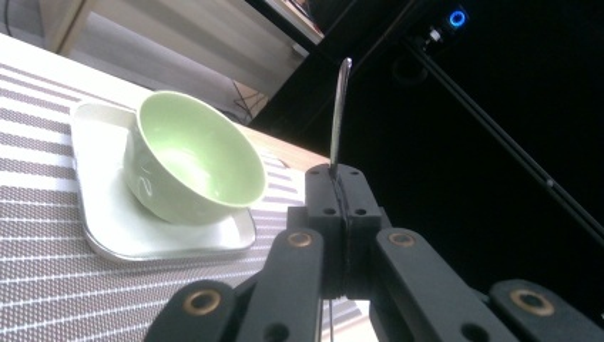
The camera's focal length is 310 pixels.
**Question:** am i right that the spot at pixel <349, 91> is further from camera than the spot at pixel <53, 124>
Options: No | Yes
**Answer:** Yes

**Question:** Is the separation between the spot at pixel <295, 99> and the camera under 69 cm?
Options: Yes | No
**Answer:** No

**Question:** From where the camera is, is the spot at pixel <20, 178> the more distant one compared to the spot at pixel <457, 154>?
Options: Yes | No
**Answer:** No

**Question:** Please tell me the depth of the spot at pixel <59, 46> as seen from the camera.
Options: 472 cm | 63 cm | 124 cm | 242 cm
**Answer:** 124 cm

**Question:** What is the direct line distance between the spot at pixel <457, 154> and the spot at pixel <59, 46>?
Options: 345 cm | 699 cm | 171 cm | 84 cm
**Answer:** 171 cm

**Question:** Roughly how far is the spot at pixel <32, 22> from the spot at pixel <295, 99> in the actual scene?
Options: 223 cm | 111 cm
**Answer:** 111 cm

**Question:** Tell me how far into the scene the spot at pixel <32, 22> sits, measured from the camera.
Options: 123 cm | 180 cm | 84 cm | 57 cm
**Answer:** 123 cm

